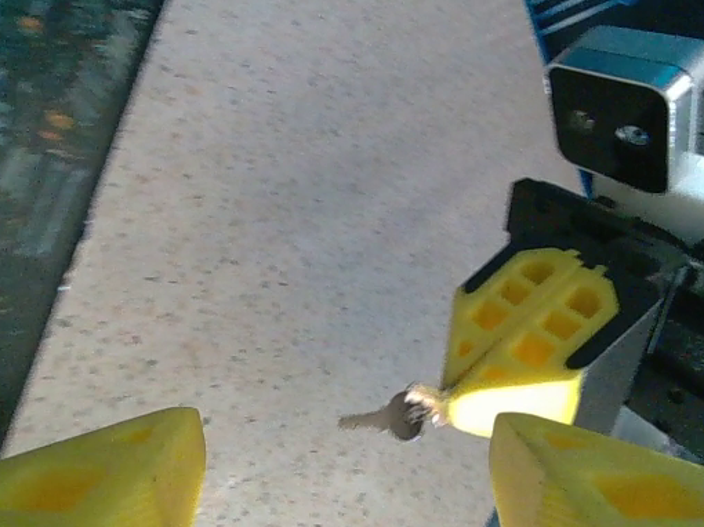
Looking at pixel <242, 22> and pixel <512, 271>, the one further back is pixel <242, 22>.
Pixel <95, 266> sits 21 centimetres from the camera.
The distance from the camera to pixel <287, 284> comes out to 28 centimetres.
Relative to the camera, pixel <17, 404> sits at a depth of 11 centimetres.
The distance from the camera to pixel <489, 312> is 18 centimetres.
In this image, the depth of pixel <225, 413> is roughly 24 centimetres.
distance from pixel <512, 271> to pixel <17, 404> is roughly 15 centimetres
